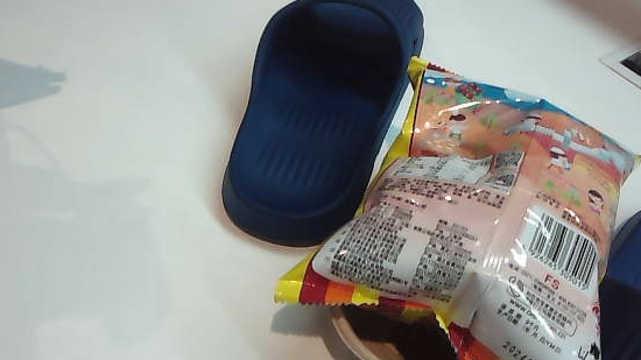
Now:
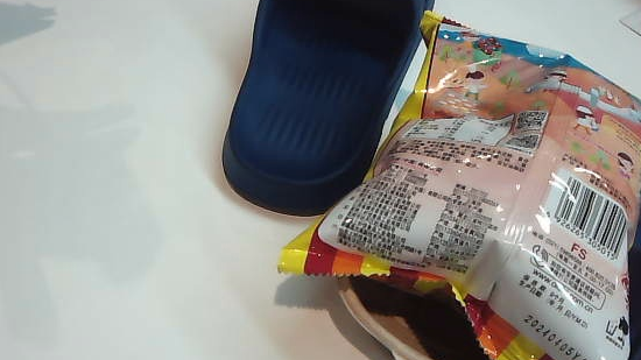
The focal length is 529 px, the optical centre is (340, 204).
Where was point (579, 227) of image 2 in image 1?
[552, 260]
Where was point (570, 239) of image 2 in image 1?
[543, 270]
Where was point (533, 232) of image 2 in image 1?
[509, 264]
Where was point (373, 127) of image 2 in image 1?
[364, 164]
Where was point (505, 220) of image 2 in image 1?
[483, 253]
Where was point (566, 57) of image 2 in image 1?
[542, 101]
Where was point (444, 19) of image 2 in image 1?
[429, 64]
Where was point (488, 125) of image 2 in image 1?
[470, 164]
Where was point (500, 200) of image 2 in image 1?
[479, 235]
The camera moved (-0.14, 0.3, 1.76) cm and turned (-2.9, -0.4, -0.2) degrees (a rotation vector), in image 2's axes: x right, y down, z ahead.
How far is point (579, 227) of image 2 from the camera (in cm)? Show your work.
Same point in image 1: (552, 260)
Lens distortion: small
With the camera's turn undone = (552, 260) rotated by (2.9, 0.4, 0.2) degrees = (555, 234)
Shift in x = 555 - 579 = -24 px
Pixels from centre = 555 - 340 = 215 px
Depth = (focal length * move right - pixels from centre * move ahead) / shift = (529 * (-0.14) - 215 * 1.76) / (-24) = (-74.06 - 378.4) / (-24) = -452.46 / (-24) = 18.9 cm
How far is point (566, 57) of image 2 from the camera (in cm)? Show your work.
Same point in image 1: (542, 101)
Lens distortion: small
With the camera's turn undone = (542, 101) rotated by (2.9, 0.4, 0.2) degrees = (549, 73)
Shift in x = 549 - 566 = -17 px
Pixels from centre = 549 - 340 = 209 px
Depth = (focal length * move right - pixels from centre * move ahead) / shift = (529 * (-0.14) - 209 * 1.76) / (-17) = (-74.06 - 367.84) / (-17) = -441.9 / (-17) = 26.0 cm
